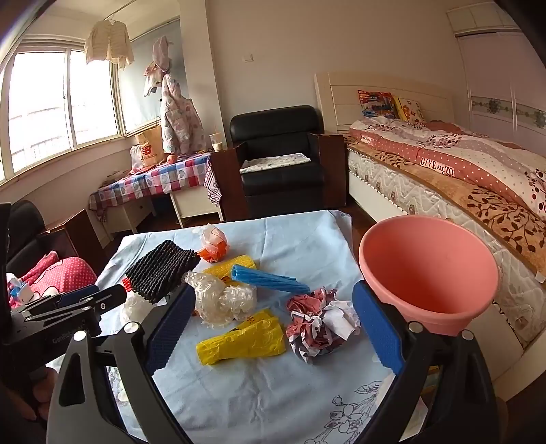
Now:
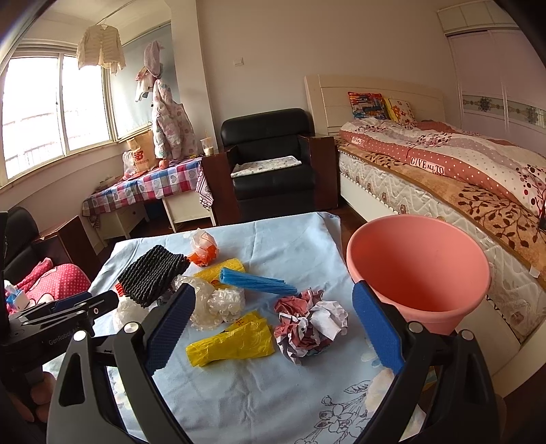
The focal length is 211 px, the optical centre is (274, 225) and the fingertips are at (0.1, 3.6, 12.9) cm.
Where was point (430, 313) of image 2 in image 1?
[438, 314]
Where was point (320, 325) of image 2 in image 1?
[333, 324]
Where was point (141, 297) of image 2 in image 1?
[150, 293]
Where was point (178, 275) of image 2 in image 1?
[188, 271]
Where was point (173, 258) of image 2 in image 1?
[183, 253]
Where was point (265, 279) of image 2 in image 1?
[277, 277]
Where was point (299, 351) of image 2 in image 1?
[312, 351]
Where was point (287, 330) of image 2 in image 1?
[300, 329]
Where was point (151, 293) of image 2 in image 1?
[160, 289]
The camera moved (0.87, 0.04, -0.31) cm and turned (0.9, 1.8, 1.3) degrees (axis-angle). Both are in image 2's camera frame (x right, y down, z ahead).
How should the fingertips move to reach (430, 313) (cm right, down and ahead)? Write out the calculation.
In image 1: (438, 314)
Lens distortion: too large to triangulate
Depth by eye ≈ 15.2 cm
Right of the camera ≈ 15.5 cm
Down from the camera ≈ 8.7 cm
From the fingertips = (right, down, depth) - fingertips = (15.5, 8.7, 15.2) - (0.1, 3.6, 12.9) = (15.4, 5.1, 2.3) cm
Would the fingertips close on that exact spot? no
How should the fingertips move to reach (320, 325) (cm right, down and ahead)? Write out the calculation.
In image 1: (333, 324)
Lens distortion: too large to triangulate
Depth by eye ≈ 18.3 cm
Right of the camera ≈ 4.4 cm
Down from the camera ≈ 9.6 cm
From the fingertips = (right, down, depth) - fingertips = (4.4, 9.6, 18.3) - (0.1, 3.6, 12.9) = (4.3, 6.0, 5.4) cm
Would the fingertips close on that exact spot? no
